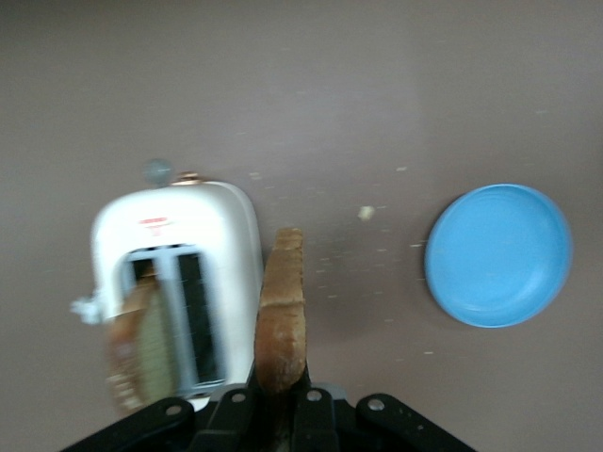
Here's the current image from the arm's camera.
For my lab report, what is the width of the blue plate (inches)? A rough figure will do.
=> about 8 inches
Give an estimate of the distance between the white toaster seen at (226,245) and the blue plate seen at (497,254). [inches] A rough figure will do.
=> about 15 inches
